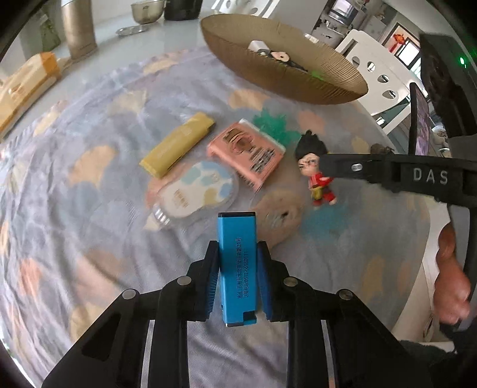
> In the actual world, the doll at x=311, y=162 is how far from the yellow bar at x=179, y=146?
around 11 centimetres
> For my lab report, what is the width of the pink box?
around 5 centimetres
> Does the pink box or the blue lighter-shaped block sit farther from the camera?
the pink box
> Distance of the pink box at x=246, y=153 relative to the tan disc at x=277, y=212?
around 5 centimetres
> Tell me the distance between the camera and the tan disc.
around 14 centimetres
